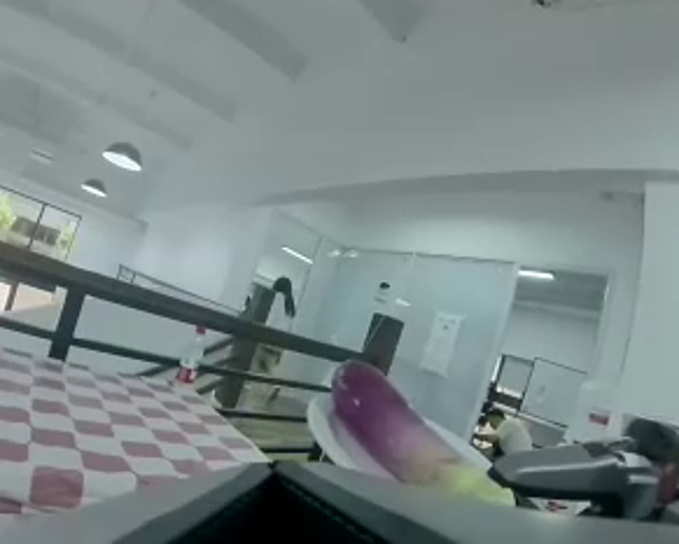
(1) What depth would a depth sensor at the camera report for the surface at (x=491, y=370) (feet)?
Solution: 12.4
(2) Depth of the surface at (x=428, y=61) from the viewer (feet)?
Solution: 9.1
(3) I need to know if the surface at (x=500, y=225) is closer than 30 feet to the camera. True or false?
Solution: true
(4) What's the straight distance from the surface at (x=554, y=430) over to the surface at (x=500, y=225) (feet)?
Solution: 11.5
